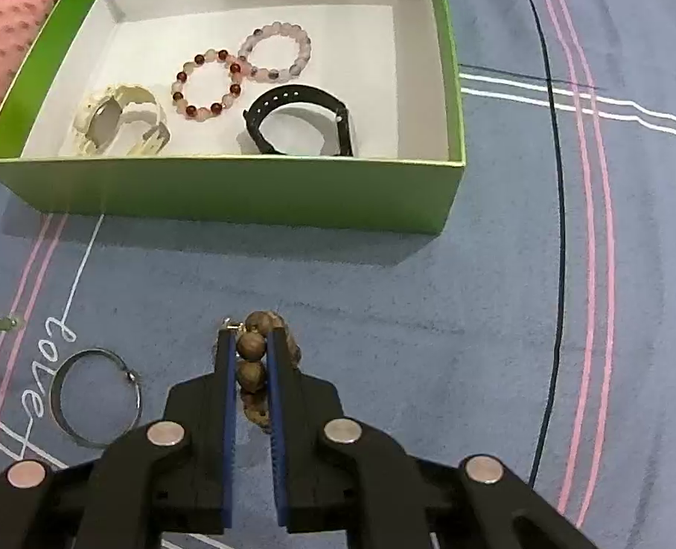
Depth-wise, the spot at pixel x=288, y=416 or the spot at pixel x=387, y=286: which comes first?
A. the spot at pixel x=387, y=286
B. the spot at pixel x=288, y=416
B

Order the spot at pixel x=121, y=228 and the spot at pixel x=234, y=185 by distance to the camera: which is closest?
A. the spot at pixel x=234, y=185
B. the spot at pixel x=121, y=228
A

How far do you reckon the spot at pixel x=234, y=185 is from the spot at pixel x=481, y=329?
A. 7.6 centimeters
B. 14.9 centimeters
B

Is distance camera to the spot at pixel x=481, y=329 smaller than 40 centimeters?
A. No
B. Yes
B

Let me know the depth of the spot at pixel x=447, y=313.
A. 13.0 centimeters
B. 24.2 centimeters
B

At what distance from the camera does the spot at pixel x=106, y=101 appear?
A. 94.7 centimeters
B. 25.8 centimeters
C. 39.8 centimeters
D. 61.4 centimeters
B

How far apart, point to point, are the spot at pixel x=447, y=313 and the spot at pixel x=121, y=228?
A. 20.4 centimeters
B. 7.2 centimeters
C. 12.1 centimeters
A

